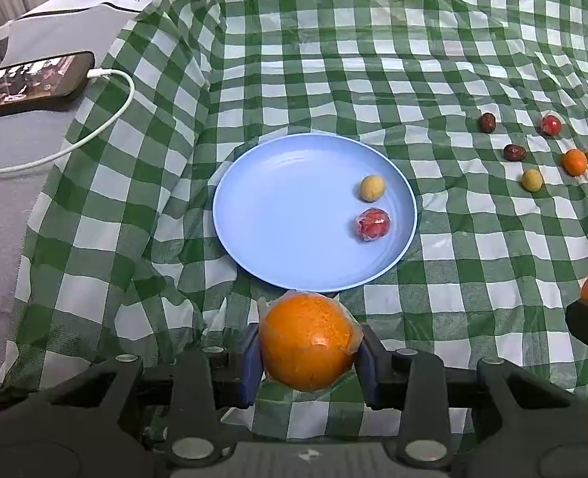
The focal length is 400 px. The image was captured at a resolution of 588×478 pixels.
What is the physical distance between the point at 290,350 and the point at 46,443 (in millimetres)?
86

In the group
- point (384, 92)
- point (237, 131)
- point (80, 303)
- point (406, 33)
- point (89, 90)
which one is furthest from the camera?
point (406, 33)

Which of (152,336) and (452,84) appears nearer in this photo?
(152,336)

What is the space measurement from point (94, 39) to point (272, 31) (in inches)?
12.74

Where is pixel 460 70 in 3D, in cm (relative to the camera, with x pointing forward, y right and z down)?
(55.1, 26.3, -26.9)

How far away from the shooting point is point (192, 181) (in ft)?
1.417

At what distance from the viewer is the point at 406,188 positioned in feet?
1.298

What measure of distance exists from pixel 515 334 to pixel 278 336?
0.940 feet

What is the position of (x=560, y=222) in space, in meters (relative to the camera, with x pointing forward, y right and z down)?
(0.391, 0.313, -0.019)

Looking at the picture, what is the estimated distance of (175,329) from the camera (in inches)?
11.67

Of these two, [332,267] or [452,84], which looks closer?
[332,267]

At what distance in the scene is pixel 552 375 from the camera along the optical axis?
0.965 ft

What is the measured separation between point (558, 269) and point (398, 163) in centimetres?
22.3

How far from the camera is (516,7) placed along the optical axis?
0.561 m

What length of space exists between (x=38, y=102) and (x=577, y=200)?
601mm

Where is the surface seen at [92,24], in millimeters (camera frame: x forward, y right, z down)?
(375, -241, -252)

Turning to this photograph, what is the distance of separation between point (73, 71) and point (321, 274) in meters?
0.300

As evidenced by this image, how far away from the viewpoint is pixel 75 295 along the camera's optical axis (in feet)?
0.749

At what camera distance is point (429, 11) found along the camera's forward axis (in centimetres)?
57.3

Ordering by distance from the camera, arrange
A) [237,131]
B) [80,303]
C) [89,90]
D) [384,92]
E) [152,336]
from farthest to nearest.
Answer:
[384,92]
[237,131]
[89,90]
[152,336]
[80,303]

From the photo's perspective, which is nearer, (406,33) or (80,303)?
(80,303)

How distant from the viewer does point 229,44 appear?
0.594 meters

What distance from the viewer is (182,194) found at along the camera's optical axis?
41.6cm
